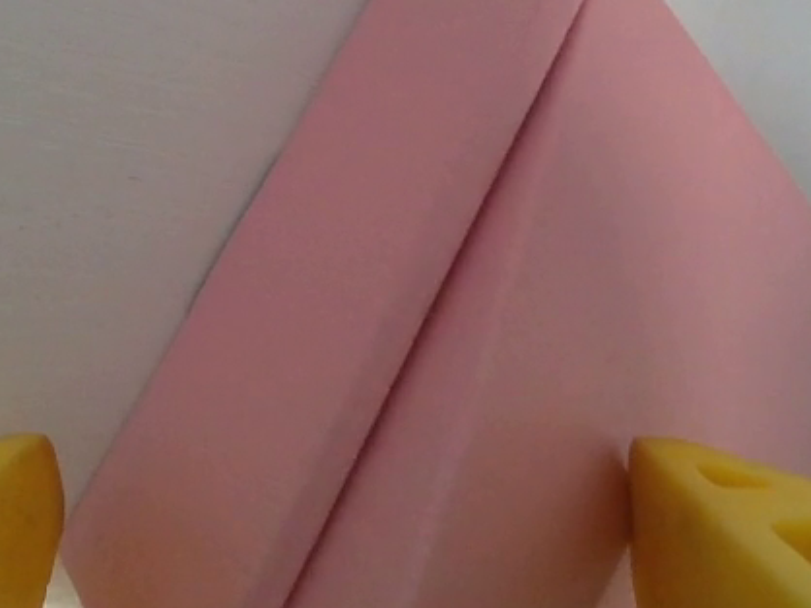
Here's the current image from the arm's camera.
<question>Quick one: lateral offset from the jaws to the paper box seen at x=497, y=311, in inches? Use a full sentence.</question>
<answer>The side offset from the fingertips to the paper box seen at x=497, y=311 works out to 0.6 in to the right.</answer>
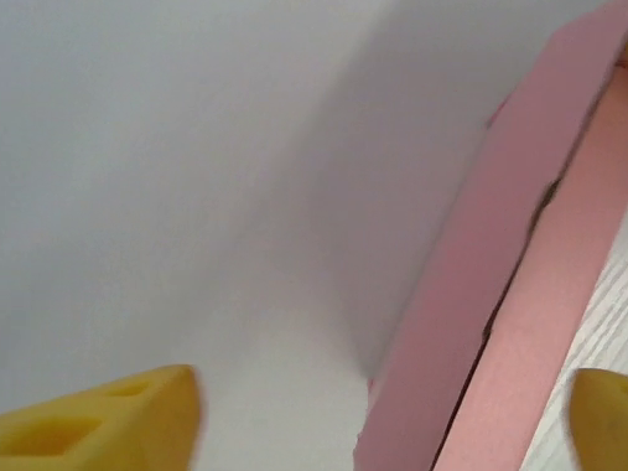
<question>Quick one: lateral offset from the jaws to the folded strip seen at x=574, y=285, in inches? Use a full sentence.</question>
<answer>The side offset from the fingertips to the folded strip seen at x=574, y=285 works out to 2.2 in to the right.</answer>
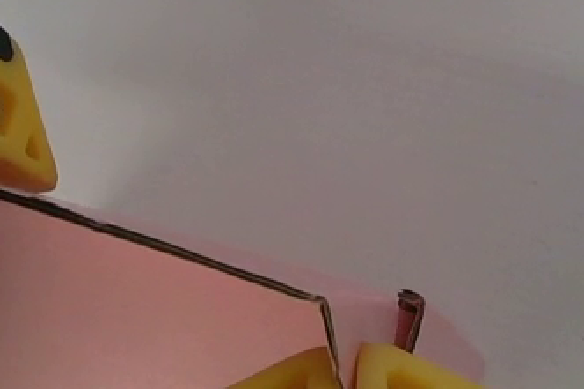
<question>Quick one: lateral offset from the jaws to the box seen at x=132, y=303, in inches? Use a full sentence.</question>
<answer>The side offset from the fingertips to the box seen at x=132, y=303 works out to 1.5 in to the left.</answer>
